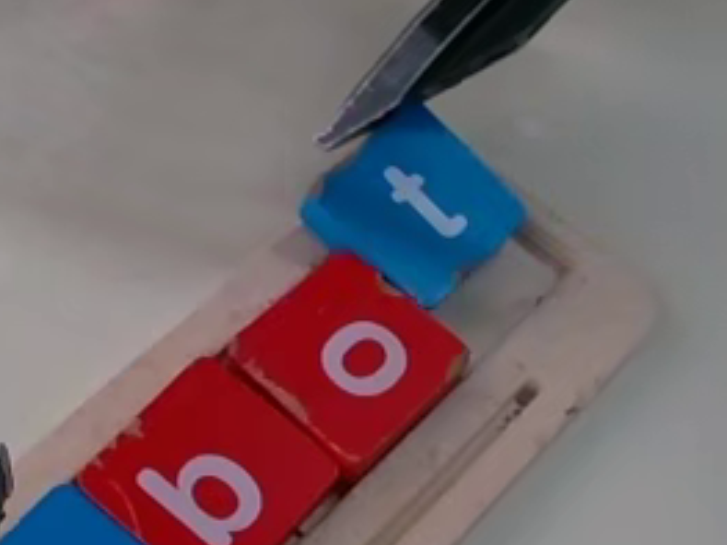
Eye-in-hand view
- Is pixel (247, 543) farther from the camera than pixel (548, 468)? (Y/N)
- N
- How far back from the lens is pixel (128, 128)? Use a full sentence.
- Pixel (128, 128) sits 21.1 centimeters from the camera.
- From the camera, how far is pixel (161, 341)? Use a full sentence.
- Pixel (161, 341) has a depth from the camera of 18.4 centimeters.
- Which of pixel (435, 540) and pixel (523, 219) is at the greater distance from the camera? Use a full sentence.
- When pixel (435, 540) and pixel (523, 219) are compared by camera distance, the farther is pixel (523, 219).
- Tell me how far into the scene pixel (521, 6) sits, measured from the camera. Use a full sentence.
- By my estimate, pixel (521, 6) is 19.5 centimeters from the camera.
